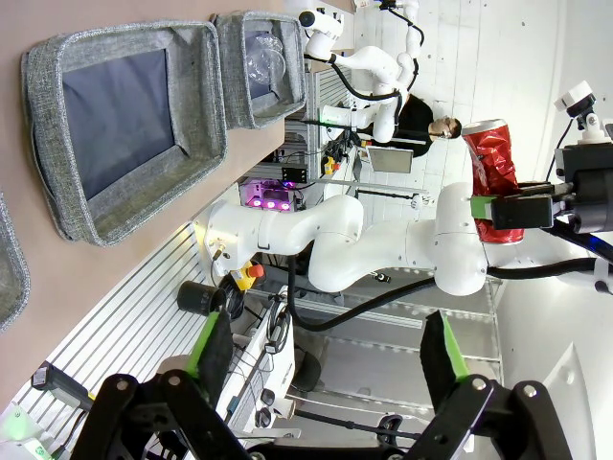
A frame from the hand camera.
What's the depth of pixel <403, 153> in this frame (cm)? 266.3 centimetres
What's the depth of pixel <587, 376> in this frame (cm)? 158.3 centimetres
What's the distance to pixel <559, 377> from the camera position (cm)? 192.6 centimetres
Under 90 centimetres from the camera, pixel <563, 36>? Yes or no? No
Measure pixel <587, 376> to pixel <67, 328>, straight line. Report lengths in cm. 255.4 centimetres
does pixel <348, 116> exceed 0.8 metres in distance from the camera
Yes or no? Yes
